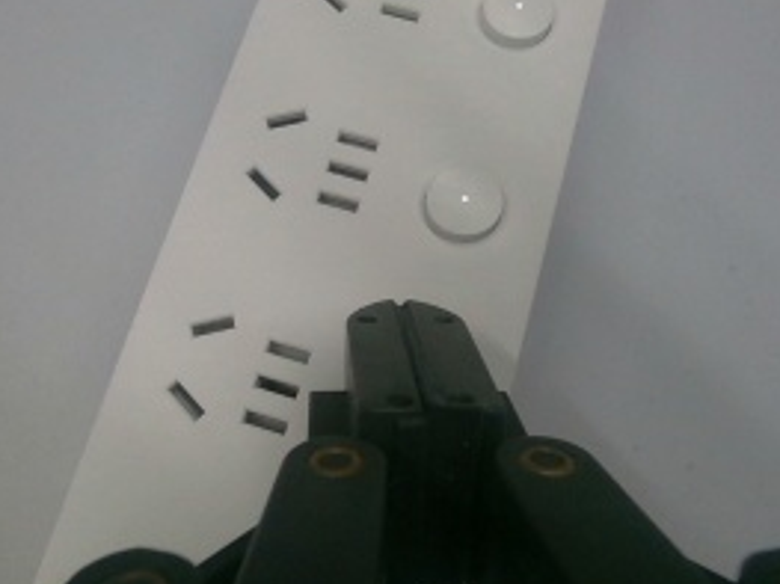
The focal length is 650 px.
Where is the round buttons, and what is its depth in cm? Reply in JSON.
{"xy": [464, 203], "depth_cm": 11.6}
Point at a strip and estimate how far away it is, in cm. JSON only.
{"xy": [324, 214], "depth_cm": 11.8}
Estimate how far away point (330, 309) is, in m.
0.11
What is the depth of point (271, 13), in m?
0.13
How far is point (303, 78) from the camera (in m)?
0.12
